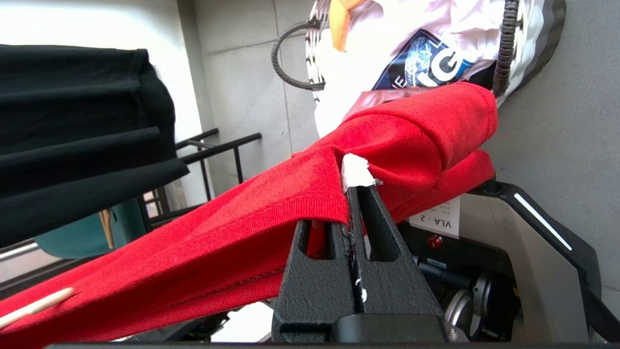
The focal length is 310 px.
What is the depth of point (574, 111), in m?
0.605
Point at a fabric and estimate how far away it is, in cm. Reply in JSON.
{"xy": [89, 154], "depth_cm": 60.9}
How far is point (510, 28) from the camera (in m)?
0.308
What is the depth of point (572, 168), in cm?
63.0
